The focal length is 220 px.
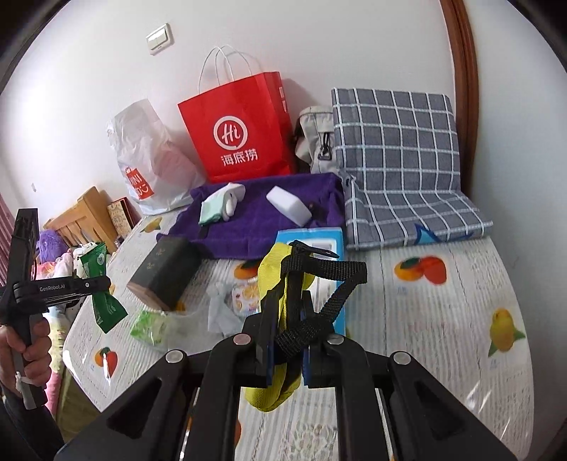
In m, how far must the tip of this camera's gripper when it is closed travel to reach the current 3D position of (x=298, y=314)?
0.037

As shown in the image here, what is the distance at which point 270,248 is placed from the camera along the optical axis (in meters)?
0.329

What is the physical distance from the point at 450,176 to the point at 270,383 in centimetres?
47.5

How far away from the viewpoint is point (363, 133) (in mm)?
349

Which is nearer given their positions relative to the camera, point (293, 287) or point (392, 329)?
point (293, 287)

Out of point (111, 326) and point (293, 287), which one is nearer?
point (293, 287)

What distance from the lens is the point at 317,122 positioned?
0.421m

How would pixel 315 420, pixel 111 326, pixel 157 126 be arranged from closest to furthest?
pixel 315 420
pixel 111 326
pixel 157 126

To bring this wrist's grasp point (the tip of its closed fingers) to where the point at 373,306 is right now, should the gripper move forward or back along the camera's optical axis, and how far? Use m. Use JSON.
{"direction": "forward", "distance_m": 0.124}

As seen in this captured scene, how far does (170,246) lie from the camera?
33.2 cm

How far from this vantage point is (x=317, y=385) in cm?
6.1

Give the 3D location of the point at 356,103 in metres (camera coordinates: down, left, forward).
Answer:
(-0.262, -0.130, 0.339)

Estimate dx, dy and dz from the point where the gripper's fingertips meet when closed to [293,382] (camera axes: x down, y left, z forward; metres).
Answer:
(0.027, -0.001, -0.045)

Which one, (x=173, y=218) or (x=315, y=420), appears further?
(x=173, y=218)

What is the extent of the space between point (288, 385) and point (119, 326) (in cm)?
39.8

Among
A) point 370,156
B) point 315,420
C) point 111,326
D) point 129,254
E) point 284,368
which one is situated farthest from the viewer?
point 129,254

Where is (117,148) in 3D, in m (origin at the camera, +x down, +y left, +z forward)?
(-0.238, 0.438, 0.395)

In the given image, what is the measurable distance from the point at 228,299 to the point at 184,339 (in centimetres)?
9.4

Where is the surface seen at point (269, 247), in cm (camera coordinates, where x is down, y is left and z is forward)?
(0.9, 2.8, 32.9)

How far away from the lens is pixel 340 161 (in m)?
0.371

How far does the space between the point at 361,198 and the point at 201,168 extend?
0.450 metres

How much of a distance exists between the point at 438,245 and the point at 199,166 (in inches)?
23.99

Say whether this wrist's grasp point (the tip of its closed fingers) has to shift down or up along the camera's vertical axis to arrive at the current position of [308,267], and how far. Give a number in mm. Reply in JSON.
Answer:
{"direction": "up", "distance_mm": 24}

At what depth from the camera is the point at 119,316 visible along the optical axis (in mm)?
202

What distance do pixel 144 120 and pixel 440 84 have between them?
0.761m

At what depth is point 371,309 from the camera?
0.252 metres

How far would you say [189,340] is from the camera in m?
0.267
